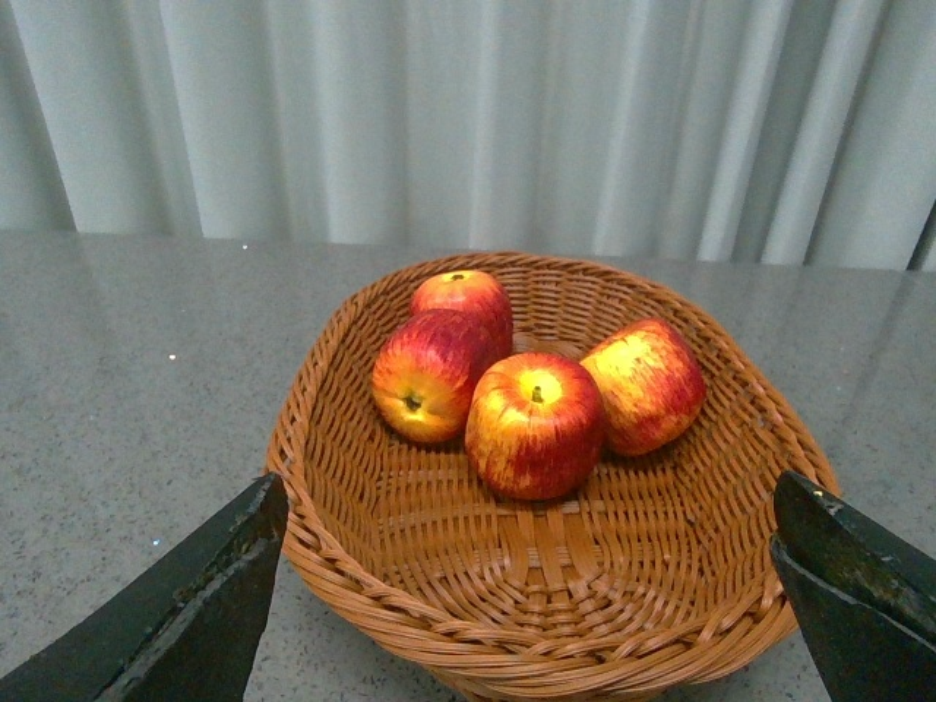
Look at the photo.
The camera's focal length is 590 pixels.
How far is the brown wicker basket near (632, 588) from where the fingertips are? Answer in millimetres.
~178 millimetres
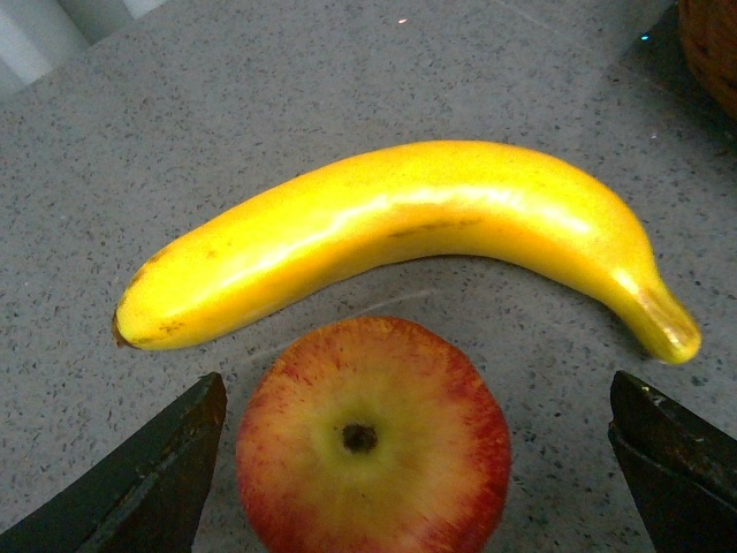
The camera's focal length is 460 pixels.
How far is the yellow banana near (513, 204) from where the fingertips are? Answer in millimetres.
~74 millimetres
